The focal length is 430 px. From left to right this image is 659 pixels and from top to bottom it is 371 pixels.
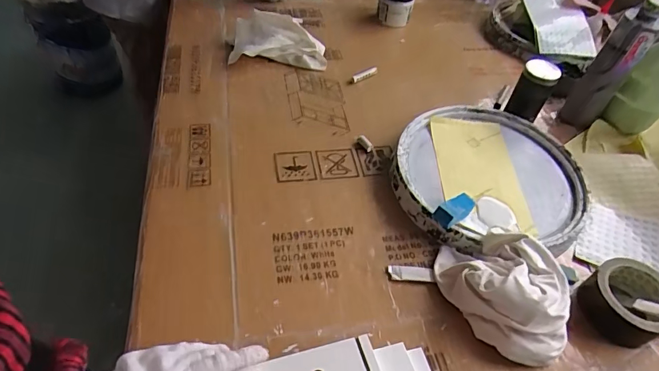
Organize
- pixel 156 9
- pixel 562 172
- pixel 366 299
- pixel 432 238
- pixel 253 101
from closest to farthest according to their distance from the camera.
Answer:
pixel 366 299 → pixel 432 238 → pixel 562 172 → pixel 253 101 → pixel 156 9

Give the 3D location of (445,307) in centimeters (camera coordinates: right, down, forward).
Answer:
(14.4, 15.2, 53.3)

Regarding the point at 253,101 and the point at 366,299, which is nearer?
the point at 366,299

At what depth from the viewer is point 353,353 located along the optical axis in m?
0.444

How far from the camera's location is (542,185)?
63.7cm

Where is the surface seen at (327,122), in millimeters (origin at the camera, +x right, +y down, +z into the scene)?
(-3, -107, 725)

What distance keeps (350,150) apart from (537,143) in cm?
29.6

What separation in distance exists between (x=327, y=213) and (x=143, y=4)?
2.047ft

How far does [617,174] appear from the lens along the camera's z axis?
26.13 inches

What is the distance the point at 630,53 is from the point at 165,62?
0.767 metres

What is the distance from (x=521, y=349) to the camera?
0.470 metres

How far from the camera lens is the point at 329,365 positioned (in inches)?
17.11

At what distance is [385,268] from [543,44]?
599 mm

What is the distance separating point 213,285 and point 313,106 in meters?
0.352

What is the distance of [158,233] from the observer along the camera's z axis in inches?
22.77

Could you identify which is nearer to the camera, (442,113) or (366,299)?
(366,299)

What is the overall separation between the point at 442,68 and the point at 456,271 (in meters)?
0.498

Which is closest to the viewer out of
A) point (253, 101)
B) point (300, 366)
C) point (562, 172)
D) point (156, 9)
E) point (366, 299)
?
point (300, 366)

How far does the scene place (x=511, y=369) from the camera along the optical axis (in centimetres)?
48.9

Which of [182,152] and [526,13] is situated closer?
[182,152]

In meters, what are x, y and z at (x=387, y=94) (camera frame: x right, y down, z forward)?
(0.111, -0.175, 0.821)

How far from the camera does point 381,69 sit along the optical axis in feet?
2.699

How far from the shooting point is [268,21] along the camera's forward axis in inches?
31.01
